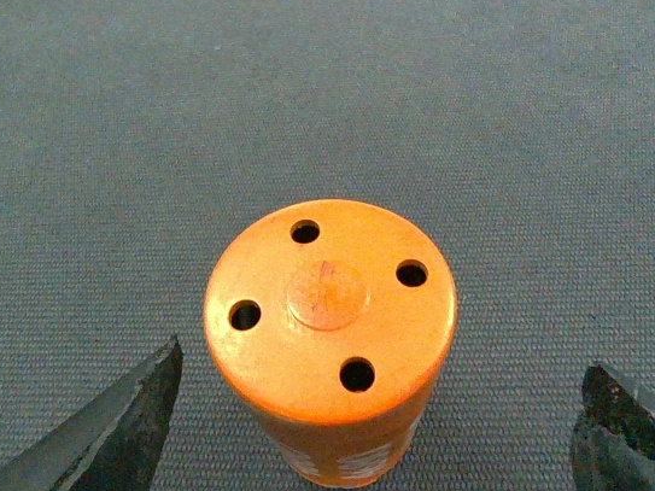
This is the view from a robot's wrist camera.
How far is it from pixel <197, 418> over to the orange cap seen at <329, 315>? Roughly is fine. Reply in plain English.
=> Straight-line distance, pixel <197, 418> to the orange cap seen at <329, 315>: 10 centimetres.
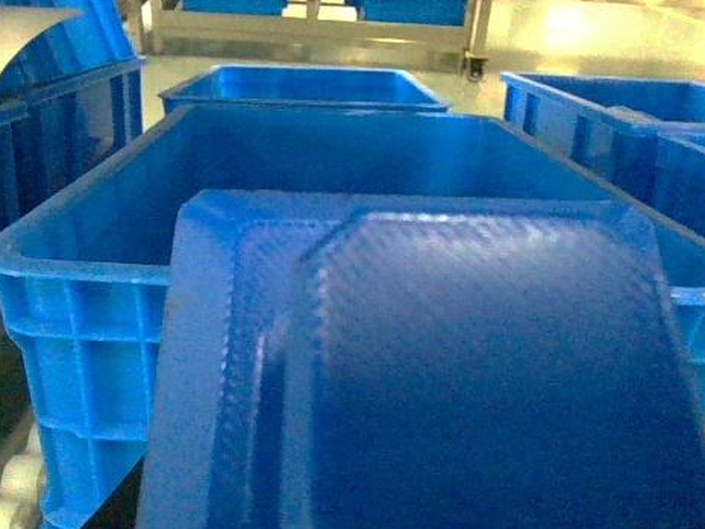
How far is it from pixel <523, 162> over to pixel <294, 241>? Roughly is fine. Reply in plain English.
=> Straight-line distance, pixel <523, 162> to pixel <294, 241>: 47 centimetres.
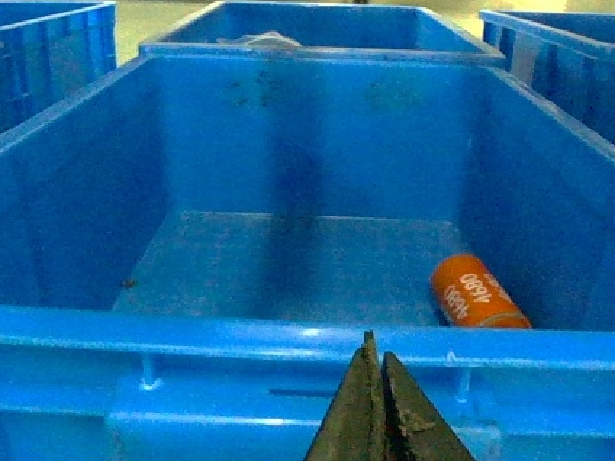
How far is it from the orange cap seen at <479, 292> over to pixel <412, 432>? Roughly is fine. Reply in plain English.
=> Straight-line distance, the orange cap seen at <479, 292> to pixel <412, 432>: 34 centimetres.
